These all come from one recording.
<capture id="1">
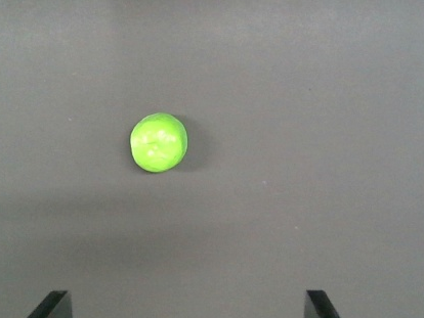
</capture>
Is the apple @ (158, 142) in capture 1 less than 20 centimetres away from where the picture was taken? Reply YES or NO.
NO
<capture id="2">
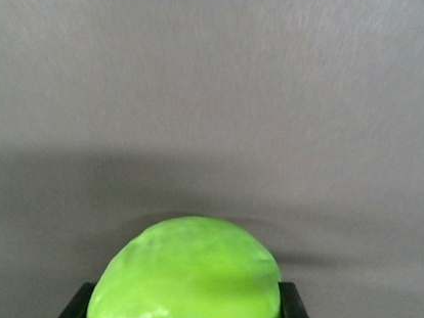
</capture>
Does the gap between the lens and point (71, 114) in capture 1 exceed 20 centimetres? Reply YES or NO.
YES
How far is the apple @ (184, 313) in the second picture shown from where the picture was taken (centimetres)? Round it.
12
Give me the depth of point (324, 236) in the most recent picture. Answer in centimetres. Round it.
17
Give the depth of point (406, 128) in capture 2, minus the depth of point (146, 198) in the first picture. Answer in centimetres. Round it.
-42
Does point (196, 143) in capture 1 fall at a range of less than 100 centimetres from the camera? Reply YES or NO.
YES
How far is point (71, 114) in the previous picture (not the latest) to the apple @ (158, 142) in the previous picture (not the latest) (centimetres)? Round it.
15
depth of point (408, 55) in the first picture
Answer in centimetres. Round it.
55
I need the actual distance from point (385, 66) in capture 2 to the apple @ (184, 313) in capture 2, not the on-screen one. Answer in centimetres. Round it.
12
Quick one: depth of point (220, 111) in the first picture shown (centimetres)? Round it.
56
